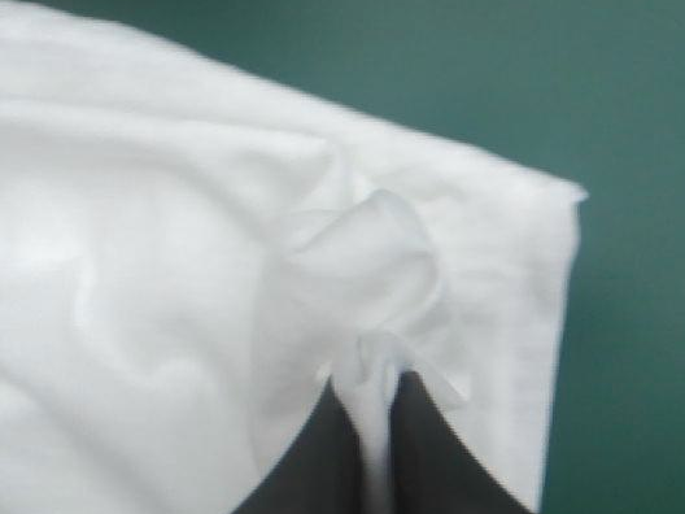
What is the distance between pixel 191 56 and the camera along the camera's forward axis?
17.8cm

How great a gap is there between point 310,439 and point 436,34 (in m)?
0.12

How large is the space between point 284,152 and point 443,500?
0.366 feet

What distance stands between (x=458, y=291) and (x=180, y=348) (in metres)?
0.08

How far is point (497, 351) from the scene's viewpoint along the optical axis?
0.17 metres

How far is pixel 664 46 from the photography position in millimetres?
159

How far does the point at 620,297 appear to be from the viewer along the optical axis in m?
0.17

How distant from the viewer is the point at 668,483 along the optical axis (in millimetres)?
172

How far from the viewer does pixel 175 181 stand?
0.577 feet

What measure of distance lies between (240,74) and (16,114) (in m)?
0.06

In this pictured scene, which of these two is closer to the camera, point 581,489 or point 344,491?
point 344,491

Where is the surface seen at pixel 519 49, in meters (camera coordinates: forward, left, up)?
(0.165, -0.046, 0.054)

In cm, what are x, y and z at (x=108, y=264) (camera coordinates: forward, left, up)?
(18.5, 6.6, -0.2)

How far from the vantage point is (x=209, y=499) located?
0.18m

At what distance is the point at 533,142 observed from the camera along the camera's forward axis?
0.548 feet

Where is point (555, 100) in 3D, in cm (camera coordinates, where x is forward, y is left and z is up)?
(16.5, -5.5, 4.1)

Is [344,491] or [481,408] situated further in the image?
[481,408]

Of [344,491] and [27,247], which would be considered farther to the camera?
[27,247]

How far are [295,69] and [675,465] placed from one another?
148 millimetres

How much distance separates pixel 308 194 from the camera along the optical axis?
0.17 m

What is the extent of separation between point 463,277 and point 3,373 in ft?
0.45
